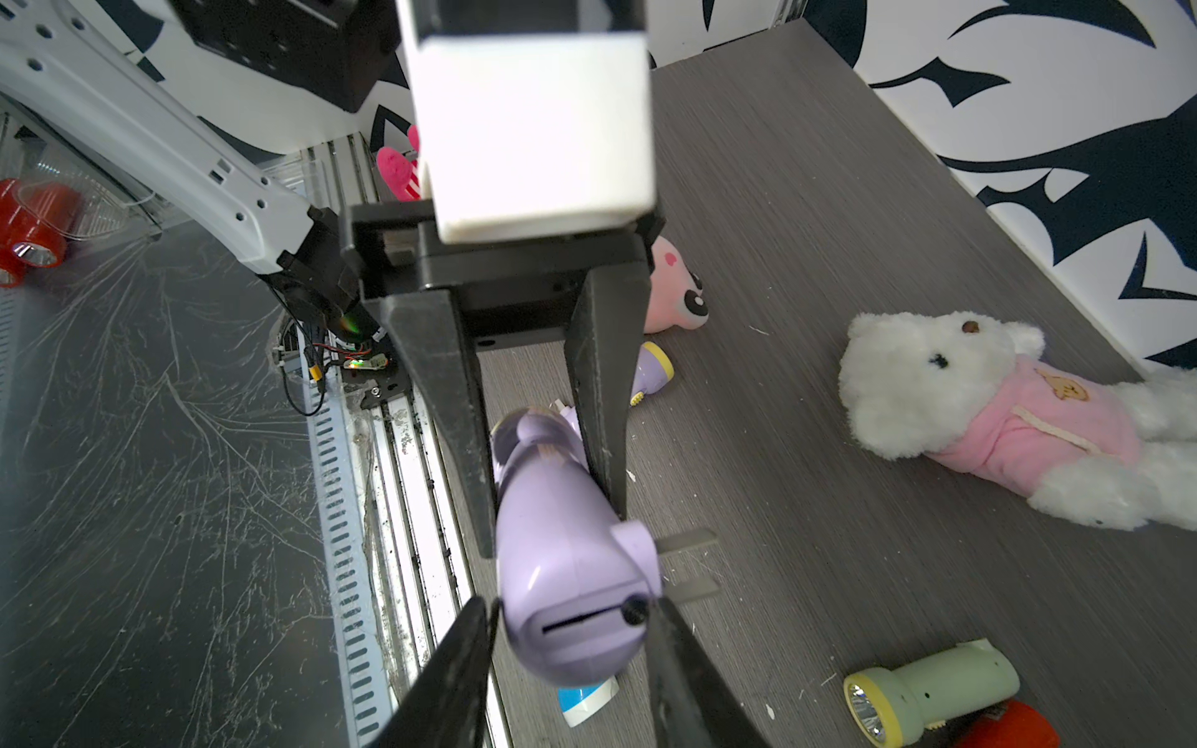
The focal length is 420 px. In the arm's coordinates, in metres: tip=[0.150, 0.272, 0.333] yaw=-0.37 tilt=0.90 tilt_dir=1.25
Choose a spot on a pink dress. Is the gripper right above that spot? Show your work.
Pink dress: pixel (1053, 419)
Where the gripper would land: (578, 616)
Gap right in the picture: about 0.353 m
Gap up in the picture: about 0.119 m
Picture right, in the arm's axes = (cos(yaw), sin(yaw)) = (cos(-0.37), sin(-0.37)) = (0.932, -0.362)
Picture up, in the arm's axes = (-sin(yaw), cos(yaw)) = (0.362, 0.932)
Move = gap right * picture right + gap up * picture up = 0.353 * (0.932, -0.362) + 0.119 * (0.362, 0.932) = (0.372, -0.017) m
Target = tip + move = (0.150, 0.272) + (0.372, -0.017) = (0.522, 0.255) m
Distance to move = sqrt(0.372^2 + (-0.017)^2) = 0.372 m
Lined up (within 0.02 m)? 0.372 >= 0.02, so no
